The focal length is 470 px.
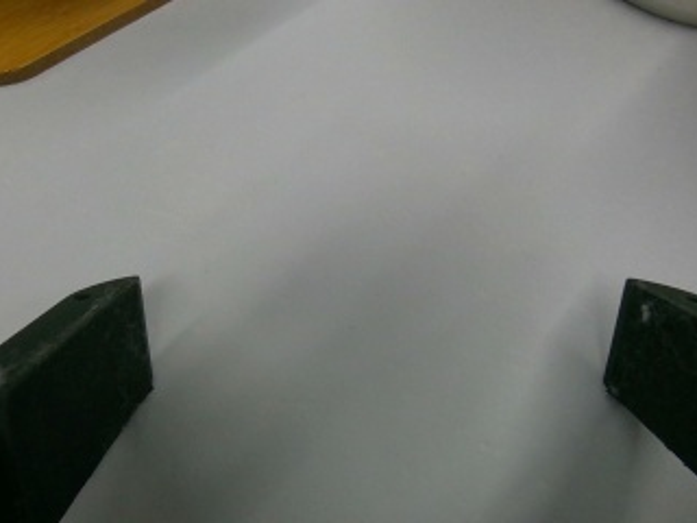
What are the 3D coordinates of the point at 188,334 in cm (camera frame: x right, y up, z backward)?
(-3.5, -1.6, -10.1)

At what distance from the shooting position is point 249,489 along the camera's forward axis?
0.288 ft

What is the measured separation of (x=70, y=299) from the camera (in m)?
0.07

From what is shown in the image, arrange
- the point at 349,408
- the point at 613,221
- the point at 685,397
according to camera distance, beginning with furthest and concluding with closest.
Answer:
the point at 613,221 → the point at 349,408 → the point at 685,397

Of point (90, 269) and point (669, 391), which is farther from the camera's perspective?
point (90, 269)

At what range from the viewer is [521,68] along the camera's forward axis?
140mm

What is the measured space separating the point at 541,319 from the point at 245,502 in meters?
0.07

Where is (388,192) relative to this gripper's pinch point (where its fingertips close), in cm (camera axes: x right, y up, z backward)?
(0.4, 2.5, -0.5)

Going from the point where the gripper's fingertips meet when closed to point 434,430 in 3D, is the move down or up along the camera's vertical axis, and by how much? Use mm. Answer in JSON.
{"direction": "down", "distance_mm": 26}

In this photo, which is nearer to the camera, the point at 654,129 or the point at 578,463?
the point at 578,463

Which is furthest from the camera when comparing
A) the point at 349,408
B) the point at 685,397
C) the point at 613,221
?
the point at 613,221

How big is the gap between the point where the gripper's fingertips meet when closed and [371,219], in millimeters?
18

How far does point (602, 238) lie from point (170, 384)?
0.340ft

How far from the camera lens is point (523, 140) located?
12.8 centimetres

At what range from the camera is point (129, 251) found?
110mm

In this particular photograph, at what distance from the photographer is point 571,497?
0.09 m

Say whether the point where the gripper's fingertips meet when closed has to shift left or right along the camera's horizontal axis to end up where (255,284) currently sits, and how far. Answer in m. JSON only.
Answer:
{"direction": "left", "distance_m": 0.027}

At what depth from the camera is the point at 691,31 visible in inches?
5.88

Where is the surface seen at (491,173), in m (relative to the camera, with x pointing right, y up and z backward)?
(0.036, 0.023, -0.122)

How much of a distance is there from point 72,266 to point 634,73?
0.531 feet

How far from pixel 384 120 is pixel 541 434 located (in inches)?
3.38

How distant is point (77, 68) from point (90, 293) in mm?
97

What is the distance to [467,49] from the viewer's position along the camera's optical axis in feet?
0.47

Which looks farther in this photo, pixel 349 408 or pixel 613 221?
pixel 613 221

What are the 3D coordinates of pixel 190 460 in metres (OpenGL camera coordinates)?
(-0.030, -0.038, -0.090)

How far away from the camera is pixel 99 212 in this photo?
0.11 meters

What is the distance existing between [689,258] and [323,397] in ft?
0.30
